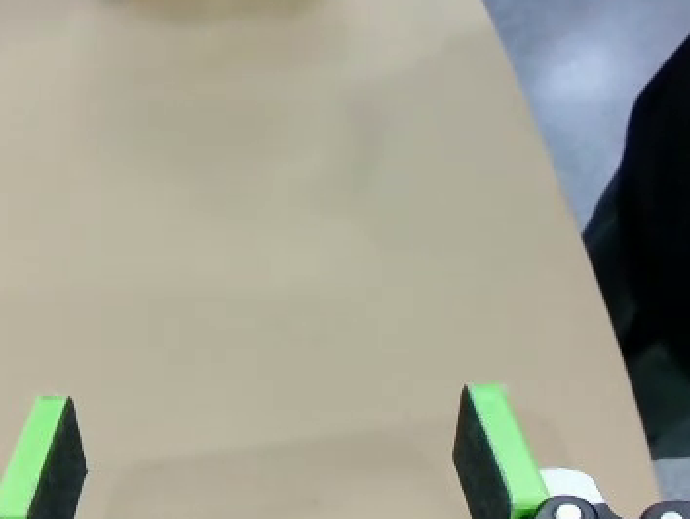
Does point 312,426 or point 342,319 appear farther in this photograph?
point 342,319

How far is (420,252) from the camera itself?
0.577 metres

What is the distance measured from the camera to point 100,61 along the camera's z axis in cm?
65.2

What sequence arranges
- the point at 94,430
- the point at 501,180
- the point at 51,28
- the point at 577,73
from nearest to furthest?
the point at 94,430, the point at 501,180, the point at 51,28, the point at 577,73

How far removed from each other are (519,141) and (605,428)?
0.266 meters

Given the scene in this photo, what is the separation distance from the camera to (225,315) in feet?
1.784

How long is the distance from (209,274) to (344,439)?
16.8 cm

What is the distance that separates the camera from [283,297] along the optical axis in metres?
0.554

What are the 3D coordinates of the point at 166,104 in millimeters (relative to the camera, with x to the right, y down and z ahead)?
(-164, -143, 632)

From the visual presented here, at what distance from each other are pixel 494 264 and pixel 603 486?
0.199 metres

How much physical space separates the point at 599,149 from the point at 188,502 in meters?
1.600

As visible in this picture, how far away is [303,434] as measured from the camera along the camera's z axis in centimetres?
50.6

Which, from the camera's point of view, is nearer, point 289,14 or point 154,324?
point 154,324

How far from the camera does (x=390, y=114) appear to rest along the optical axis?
2.099 ft

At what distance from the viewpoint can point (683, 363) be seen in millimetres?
681

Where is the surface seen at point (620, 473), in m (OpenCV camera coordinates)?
(0.213, 0.163, 0.502)

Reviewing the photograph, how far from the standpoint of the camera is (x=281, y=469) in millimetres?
493

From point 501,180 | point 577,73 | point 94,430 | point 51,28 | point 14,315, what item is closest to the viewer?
point 94,430

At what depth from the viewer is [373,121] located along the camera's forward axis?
634 mm

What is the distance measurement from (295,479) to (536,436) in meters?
0.181

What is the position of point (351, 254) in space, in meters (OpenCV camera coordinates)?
(0.006, -0.004, 0.573)

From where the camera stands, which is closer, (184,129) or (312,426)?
(312,426)

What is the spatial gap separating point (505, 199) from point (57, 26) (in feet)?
1.582
